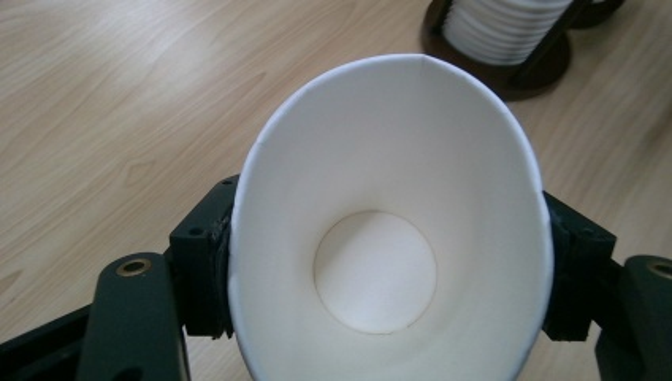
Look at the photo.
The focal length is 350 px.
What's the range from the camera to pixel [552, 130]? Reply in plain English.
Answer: I'd estimate 22.8 cm.
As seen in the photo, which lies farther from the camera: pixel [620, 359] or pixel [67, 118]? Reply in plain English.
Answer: Pixel [67, 118] is farther.
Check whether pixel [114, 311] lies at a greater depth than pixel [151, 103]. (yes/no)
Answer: no
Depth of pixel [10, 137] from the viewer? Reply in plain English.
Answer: Its depth is about 20.4 cm.
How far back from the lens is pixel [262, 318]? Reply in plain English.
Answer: About 7.5 cm from the camera.
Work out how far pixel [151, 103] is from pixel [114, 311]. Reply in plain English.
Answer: About 19.9 cm, straight-line.
